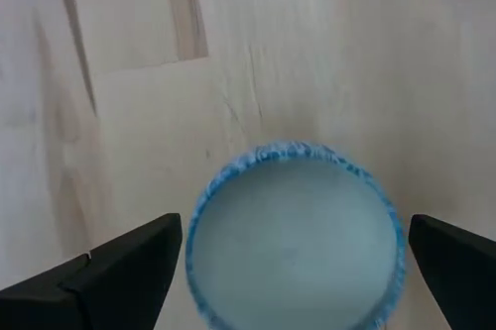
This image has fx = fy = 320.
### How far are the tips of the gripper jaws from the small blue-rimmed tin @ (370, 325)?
Around 4cm

